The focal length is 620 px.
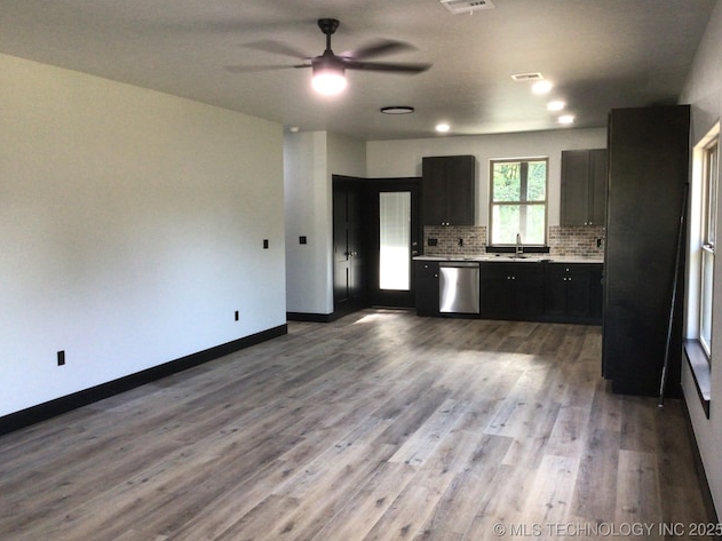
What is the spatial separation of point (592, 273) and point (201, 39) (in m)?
5.93

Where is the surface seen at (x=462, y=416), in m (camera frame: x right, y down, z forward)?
(0.74, 1.06, 4.52)

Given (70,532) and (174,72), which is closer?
(70,532)

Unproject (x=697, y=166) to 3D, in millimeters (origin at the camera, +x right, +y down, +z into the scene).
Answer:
(2424, -750, 4494)

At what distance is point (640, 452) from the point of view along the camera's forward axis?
3804 mm

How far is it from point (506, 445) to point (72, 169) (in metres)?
3.70

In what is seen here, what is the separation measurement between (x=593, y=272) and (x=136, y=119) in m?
5.77

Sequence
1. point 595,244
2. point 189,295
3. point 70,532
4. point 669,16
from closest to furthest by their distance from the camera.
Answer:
point 70,532 < point 669,16 < point 189,295 < point 595,244

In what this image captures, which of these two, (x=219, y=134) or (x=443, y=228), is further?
(x=443, y=228)

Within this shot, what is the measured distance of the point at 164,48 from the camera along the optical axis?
4135 mm

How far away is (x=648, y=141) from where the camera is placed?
4.77 meters

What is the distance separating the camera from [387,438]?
13.4 ft

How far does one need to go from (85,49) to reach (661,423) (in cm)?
466

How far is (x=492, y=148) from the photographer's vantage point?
8937 mm

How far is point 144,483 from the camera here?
11.3 feet

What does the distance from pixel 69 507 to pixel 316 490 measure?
1254 millimetres

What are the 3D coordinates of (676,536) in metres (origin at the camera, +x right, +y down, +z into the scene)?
(1.42, 1.20, 2.79)

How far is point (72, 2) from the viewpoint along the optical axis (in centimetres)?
326

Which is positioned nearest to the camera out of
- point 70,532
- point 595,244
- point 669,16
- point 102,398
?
point 70,532

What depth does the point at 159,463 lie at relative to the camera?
3.71 metres

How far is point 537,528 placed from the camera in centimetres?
289

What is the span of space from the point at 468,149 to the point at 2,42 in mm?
6398

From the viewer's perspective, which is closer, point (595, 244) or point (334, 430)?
point (334, 430)
